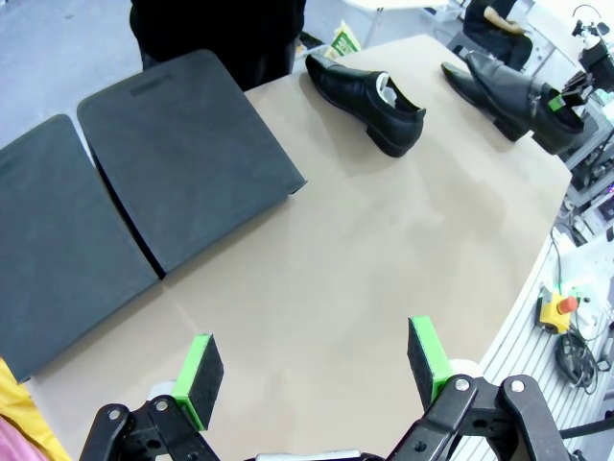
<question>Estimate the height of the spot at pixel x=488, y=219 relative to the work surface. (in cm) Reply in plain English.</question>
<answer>It's 0.0 cm up.</answer>
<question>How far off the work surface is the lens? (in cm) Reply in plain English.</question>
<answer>It's 42.5 cm up.</answer>
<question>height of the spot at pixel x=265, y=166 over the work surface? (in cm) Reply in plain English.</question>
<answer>It's 7.2 cm up.</answer>
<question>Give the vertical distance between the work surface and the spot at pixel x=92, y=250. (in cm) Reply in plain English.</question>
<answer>Its height is 7.9 cm.</answer>
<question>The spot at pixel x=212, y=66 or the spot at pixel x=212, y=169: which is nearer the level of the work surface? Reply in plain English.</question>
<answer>It's the spot at pixel x=212, y=169.</answer>
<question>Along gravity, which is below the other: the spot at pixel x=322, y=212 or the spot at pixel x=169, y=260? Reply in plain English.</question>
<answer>It's the spot at pixel x=322, y=212.</answer>
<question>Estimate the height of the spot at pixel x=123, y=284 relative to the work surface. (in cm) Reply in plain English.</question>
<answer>Its height is 6.7 cm.</answer>
